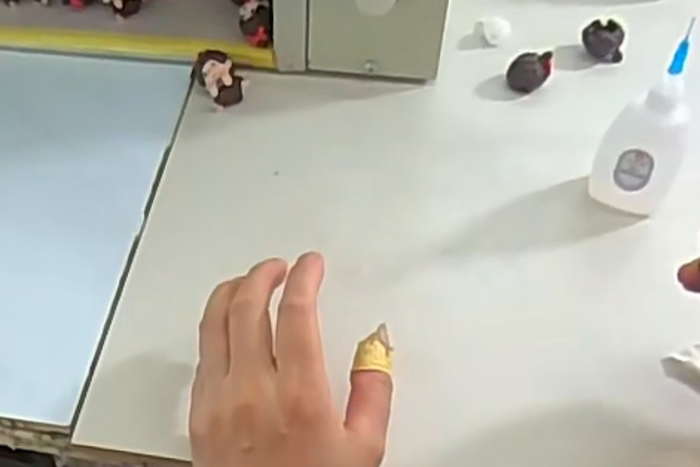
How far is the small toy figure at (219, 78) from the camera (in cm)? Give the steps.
Edge pixels: (217, 49), (217, 107)
Actual size ≈ 3.8 cm
Size in the image = 107 − 49 = 58 px
Focal length ≈ 870 px
Depth = focal length × actual size / size in the image = 870 × 3.8 / 58 = 57.0 cm
